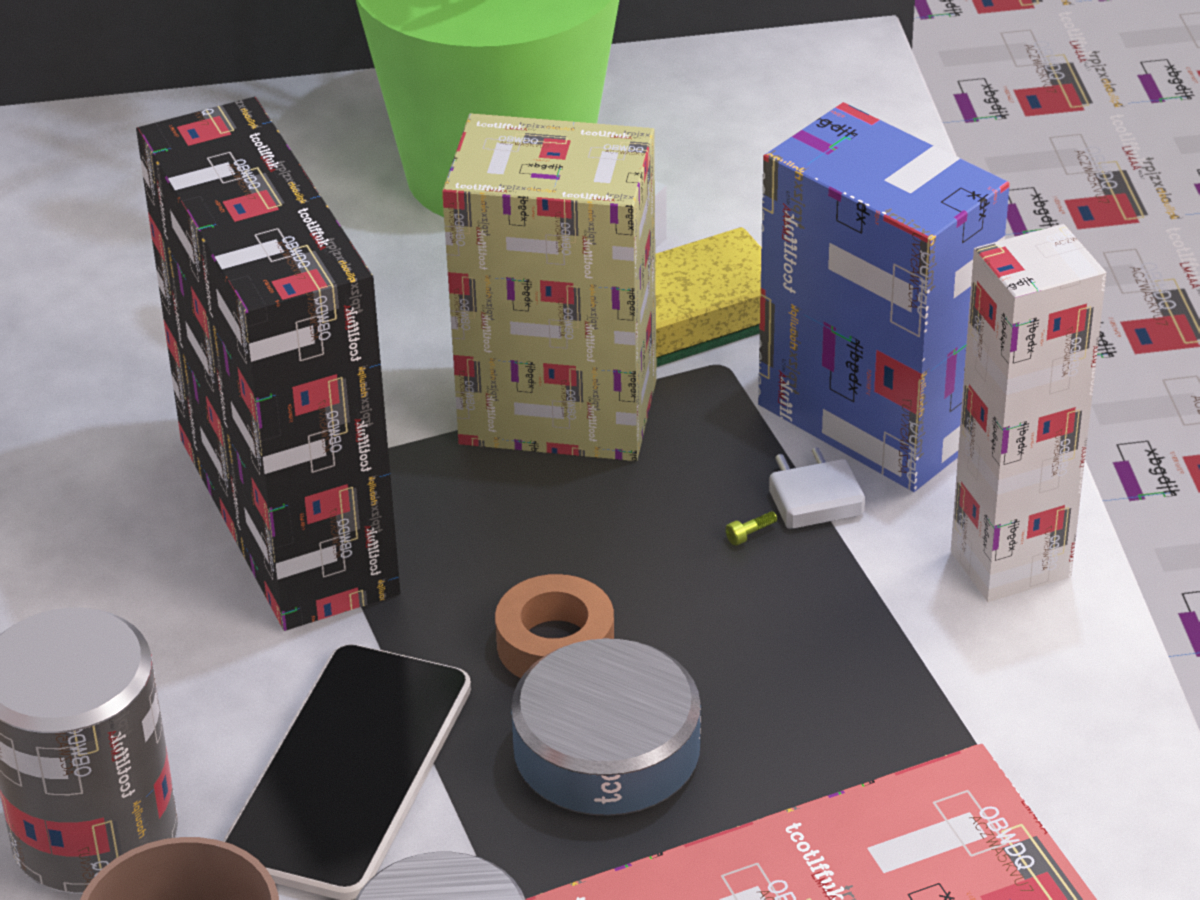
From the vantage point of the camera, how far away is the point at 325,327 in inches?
52.87

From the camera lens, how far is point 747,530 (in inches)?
58.43

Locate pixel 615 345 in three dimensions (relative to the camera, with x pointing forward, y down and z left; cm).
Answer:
(148.7, -5.1, -0.8)

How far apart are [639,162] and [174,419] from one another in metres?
0.291

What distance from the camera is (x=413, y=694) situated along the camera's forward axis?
1.402 metres

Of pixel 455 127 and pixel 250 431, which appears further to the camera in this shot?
pixel 455 127

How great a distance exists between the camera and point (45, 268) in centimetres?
166.8

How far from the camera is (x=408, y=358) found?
160.3cm

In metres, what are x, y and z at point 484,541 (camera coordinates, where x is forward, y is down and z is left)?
(1.492, 0.045, 0.057)

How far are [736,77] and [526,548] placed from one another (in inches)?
16.82

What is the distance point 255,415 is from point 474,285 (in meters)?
0.162

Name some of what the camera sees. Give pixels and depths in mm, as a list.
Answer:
- can [80, 745]: 1261 mm

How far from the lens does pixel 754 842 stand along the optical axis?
1.325 meters

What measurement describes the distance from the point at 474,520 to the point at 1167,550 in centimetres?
120.9

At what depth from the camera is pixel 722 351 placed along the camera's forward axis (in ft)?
5.257

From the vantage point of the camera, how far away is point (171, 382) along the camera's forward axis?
1591 millimetres

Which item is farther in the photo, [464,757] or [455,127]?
[455,127]

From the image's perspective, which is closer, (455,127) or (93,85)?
(455,127)
